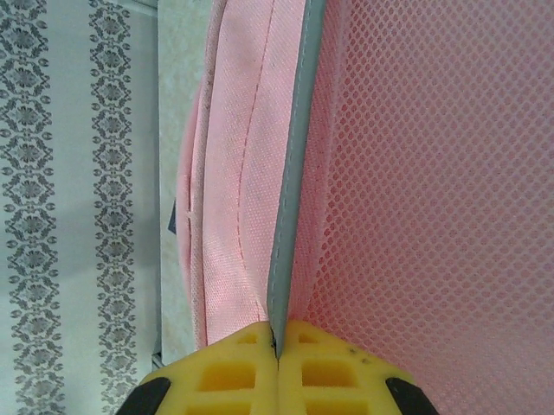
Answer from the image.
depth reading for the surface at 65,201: 60.3 centimetres.
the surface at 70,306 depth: 62.5 centimetres.
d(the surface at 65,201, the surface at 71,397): 37.2 centimetres.
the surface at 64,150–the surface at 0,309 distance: 28.6 centimetres.
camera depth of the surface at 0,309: 55.6 centimetres.
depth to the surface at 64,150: 59.4 centimetres.
